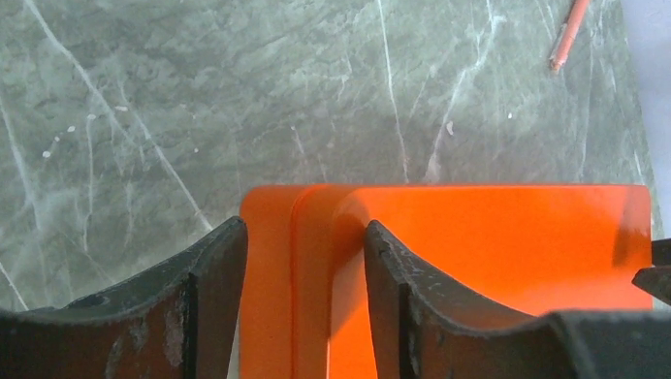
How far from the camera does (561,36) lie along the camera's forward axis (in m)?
0.384

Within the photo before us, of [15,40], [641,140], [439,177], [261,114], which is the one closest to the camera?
[15,40]

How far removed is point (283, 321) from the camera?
0.158 m

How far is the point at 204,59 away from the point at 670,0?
0.559 meters

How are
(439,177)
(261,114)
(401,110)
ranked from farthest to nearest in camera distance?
(439,177), (401,110), (261,114)

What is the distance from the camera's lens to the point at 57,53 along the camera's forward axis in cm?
15.8

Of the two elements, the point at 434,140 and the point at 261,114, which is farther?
the point at 434,140

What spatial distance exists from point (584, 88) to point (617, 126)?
0.084 metres

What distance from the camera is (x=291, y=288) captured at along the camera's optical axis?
154mm

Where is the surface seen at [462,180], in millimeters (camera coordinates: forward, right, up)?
(304, 91, 6)

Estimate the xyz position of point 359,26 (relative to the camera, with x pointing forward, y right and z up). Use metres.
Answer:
(0.247, 0.014, 0.097)

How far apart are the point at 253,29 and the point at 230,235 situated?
123mm

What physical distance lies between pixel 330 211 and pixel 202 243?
0.048m

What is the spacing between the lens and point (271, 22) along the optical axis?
0.213m

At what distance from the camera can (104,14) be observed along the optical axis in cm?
16.7

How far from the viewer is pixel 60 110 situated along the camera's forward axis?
0.158 meters

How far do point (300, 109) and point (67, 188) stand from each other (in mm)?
116

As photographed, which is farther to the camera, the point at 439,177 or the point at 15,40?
the point at 439,177

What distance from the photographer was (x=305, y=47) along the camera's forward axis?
0.225m

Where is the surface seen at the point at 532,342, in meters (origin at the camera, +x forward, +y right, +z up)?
(0.041, 0.019, -0.015)

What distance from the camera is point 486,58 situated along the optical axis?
32.2cm

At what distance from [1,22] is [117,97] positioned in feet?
0.151

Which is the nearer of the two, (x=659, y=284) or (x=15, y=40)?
(x=15, y=40)
